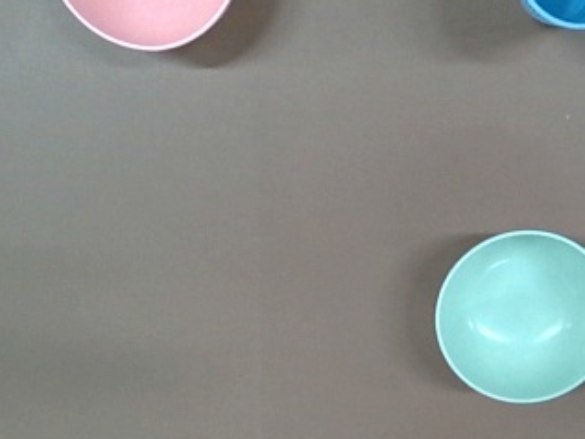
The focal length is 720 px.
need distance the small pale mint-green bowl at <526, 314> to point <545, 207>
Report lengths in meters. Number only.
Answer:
0.087
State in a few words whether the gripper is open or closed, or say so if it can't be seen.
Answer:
Can't tell, no gripper visible
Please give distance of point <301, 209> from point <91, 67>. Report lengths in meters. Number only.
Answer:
0.195
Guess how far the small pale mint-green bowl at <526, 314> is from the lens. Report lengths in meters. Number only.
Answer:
0.553
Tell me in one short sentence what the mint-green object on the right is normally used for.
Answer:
It is a bowl, normally used for holding or serving food.
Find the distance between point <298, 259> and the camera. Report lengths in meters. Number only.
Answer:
0.591
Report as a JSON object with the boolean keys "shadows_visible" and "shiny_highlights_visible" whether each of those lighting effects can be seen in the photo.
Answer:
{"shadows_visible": true, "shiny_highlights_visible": true}
